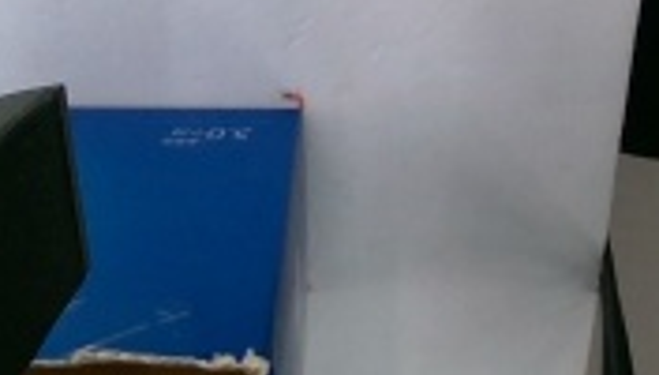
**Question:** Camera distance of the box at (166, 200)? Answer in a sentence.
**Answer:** Relative to the camera, the box at (166, 200) sits at a depth of 28.0 cm.

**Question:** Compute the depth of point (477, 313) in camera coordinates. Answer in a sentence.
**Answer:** The photo places point (477, 313) at a depth of 40.2 cm.

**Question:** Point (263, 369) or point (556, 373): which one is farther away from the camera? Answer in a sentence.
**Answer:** As for point (263, 369) and point (556, 373), the farther away is point (556, 373).

